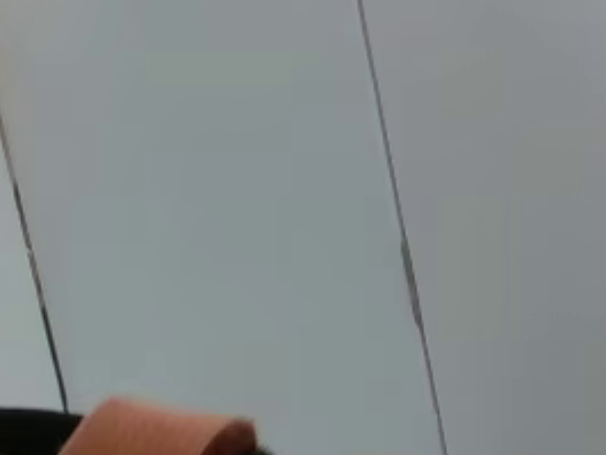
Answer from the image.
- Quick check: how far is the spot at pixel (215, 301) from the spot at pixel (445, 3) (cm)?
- ~27.9 cm
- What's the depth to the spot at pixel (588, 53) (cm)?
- ~63.7 cm
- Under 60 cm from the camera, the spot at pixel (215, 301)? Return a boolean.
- false
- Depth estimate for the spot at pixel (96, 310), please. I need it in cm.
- ~98.8 cm
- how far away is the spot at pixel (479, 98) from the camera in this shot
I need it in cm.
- ~69.1 cm
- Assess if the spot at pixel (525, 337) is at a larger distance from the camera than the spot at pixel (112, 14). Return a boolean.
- false
